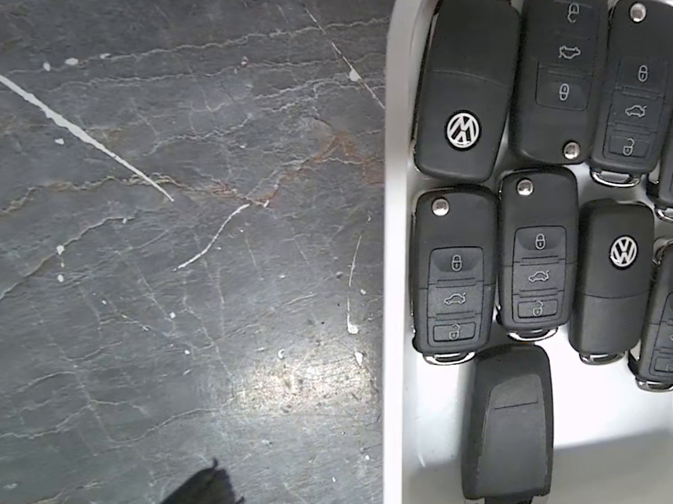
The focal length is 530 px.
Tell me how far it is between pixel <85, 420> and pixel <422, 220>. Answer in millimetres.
142 millimetres
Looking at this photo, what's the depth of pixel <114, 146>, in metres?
0.207 metres
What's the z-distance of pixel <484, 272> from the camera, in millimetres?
197 millimetres
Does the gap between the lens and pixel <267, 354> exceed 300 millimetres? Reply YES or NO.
NO
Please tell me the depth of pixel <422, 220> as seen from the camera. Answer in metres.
0.191 metres
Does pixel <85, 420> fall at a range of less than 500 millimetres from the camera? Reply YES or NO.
YES
